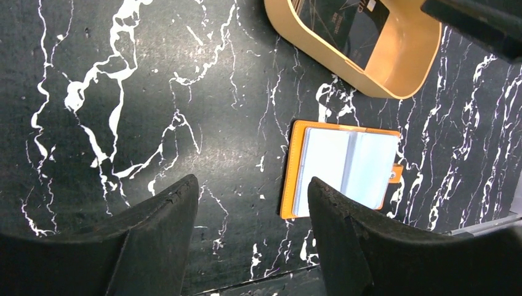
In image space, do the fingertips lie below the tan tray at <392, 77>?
yes
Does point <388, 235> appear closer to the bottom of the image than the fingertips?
yes
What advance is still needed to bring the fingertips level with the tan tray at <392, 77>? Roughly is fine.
17 cm
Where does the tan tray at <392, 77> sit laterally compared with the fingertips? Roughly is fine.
16 cm right
